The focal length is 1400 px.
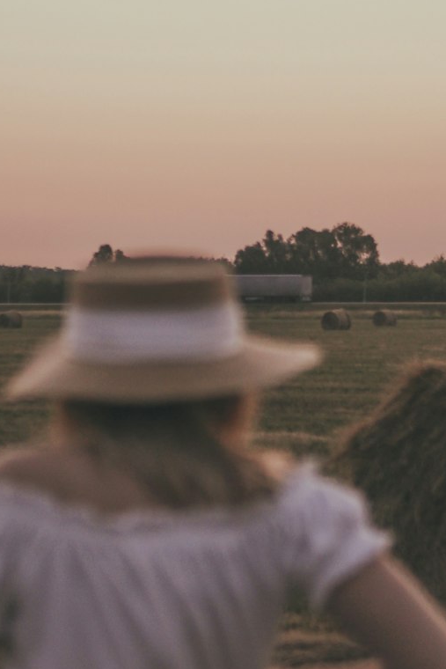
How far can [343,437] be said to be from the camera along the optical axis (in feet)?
29.9

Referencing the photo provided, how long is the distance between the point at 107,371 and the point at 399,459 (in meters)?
7.05

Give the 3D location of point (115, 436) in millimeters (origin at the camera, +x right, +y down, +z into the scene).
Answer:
(-137, 130, 1783)

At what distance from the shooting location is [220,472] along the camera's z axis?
1.77 m

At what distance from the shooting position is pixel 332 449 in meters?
9.12

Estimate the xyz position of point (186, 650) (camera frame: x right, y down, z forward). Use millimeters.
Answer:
(-46, 403, 1779)

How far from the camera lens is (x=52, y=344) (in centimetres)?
199

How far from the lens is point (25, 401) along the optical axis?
20.8 metres

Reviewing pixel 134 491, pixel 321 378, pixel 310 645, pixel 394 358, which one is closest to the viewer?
pixel 134 491

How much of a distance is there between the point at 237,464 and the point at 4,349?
34.4m

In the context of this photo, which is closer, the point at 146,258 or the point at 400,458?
the point at 146,258

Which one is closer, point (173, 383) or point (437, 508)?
point (173, 383)

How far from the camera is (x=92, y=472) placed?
1.74 metres

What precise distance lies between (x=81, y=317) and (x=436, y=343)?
35034mm

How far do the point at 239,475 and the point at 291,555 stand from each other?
12cm

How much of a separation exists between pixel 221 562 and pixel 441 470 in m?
6.86

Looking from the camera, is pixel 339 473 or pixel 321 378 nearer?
pixel 339 473

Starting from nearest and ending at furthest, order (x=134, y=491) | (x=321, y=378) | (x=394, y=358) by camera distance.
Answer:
1. (x=134, y=491)
2. (x=321, y=378)
3. (x=394, y=358)

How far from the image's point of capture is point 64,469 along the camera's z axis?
174cm

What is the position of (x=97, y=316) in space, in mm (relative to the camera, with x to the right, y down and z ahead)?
(-162, -23, 1809)

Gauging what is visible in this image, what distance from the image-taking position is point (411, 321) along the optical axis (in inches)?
2285

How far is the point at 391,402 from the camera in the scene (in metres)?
8.91

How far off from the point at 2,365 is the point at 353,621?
2788cm
